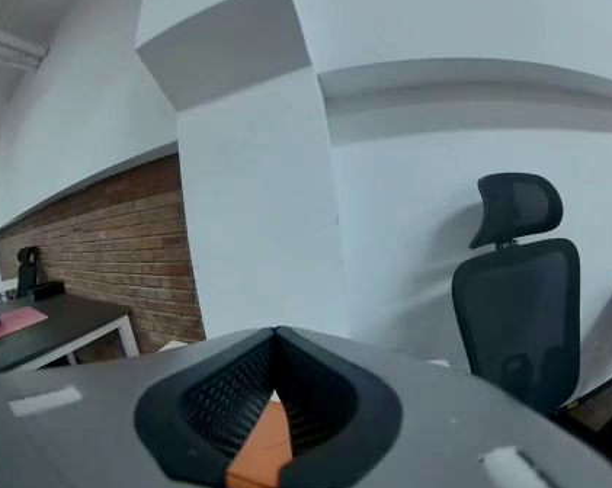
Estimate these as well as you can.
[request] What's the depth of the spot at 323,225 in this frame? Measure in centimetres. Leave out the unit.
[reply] 49.0
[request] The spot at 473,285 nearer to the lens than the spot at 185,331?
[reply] Yes
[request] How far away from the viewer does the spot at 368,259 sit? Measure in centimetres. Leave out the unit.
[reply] 67.5
